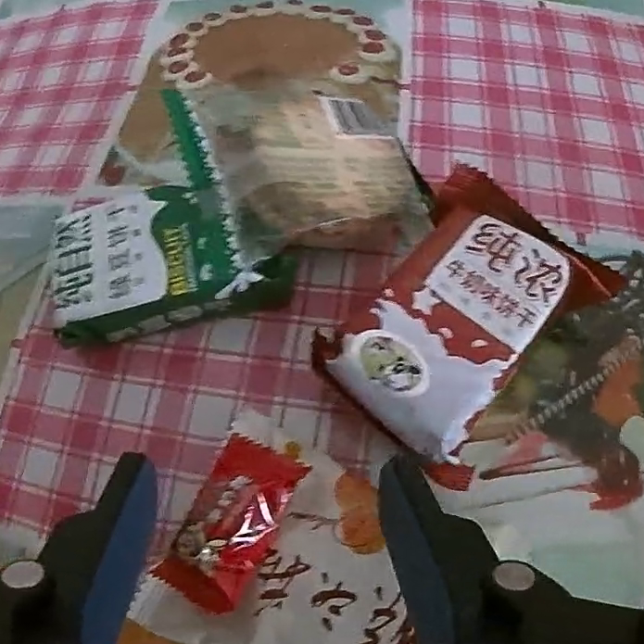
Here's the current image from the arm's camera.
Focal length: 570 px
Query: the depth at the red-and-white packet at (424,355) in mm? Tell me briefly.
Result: The red-and-white packet at (424,355) sits about 135 millimeters away.
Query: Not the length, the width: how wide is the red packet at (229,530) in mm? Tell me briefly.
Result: My estimate is 23 millimeters.
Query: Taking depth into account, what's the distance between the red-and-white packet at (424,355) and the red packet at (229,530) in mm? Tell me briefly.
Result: I get 64 millimeters.
